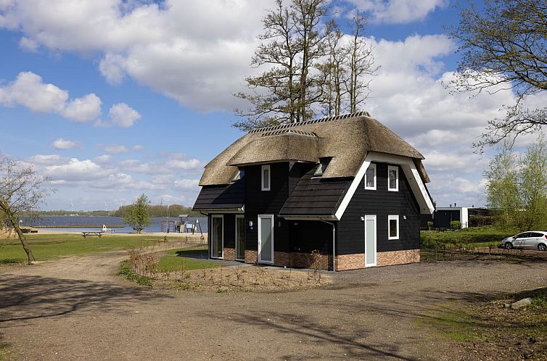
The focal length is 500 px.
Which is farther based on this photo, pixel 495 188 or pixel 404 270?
pixel 495 188

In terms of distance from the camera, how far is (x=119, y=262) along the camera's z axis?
27.2 meters

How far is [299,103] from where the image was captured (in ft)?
121

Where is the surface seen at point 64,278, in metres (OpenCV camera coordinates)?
(-8.43, 3.96, 20.09)

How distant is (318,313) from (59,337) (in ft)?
19.7

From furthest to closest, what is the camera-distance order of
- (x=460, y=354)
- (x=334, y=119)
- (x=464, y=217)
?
1. (x=464, y=217)
2. (x=334, y=119)
3. (x=460, y=354)

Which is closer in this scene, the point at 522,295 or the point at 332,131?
the point at 522,295

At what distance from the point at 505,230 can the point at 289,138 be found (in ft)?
88.3

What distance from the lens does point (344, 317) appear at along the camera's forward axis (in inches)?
476

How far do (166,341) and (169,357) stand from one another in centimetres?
111

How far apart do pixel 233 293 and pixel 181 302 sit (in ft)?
7.47

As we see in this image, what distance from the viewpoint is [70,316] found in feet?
40.4

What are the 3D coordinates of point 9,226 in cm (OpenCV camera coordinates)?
(-1614, 281, 3045)

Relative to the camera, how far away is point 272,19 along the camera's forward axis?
3647 cm

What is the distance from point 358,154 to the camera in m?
23.4

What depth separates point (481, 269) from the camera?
75.7 ft

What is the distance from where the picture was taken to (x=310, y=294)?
16125 mm

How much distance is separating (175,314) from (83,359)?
13.5 ft

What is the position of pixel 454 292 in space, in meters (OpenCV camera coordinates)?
(5.94, 3.68, 16.39)

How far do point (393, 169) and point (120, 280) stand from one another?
14.6 metres

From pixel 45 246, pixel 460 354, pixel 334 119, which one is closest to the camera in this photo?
pixel 460 354

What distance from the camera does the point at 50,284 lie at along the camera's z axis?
18.4 m

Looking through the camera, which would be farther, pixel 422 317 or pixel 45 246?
pixel 45 246
